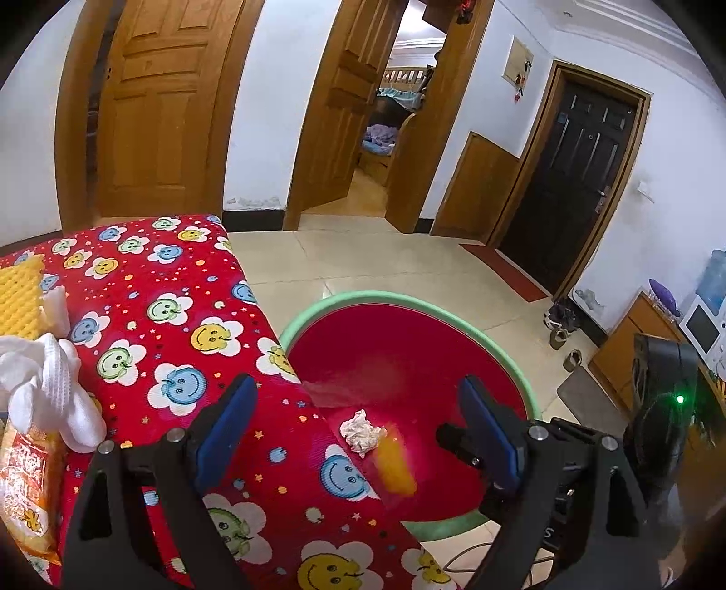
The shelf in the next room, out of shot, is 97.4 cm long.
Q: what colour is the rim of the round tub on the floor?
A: light green
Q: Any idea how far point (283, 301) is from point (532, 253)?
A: 84.6 inches
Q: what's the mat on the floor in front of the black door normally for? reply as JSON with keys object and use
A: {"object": "doormat", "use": "wiping shoes when coming in"}
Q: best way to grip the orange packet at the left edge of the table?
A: gently, without crushing it
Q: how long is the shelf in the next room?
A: The shelf in the next room is 97.4 cm long.
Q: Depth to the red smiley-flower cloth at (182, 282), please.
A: 8.1 inches
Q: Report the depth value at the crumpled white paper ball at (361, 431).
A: 15.4 inches
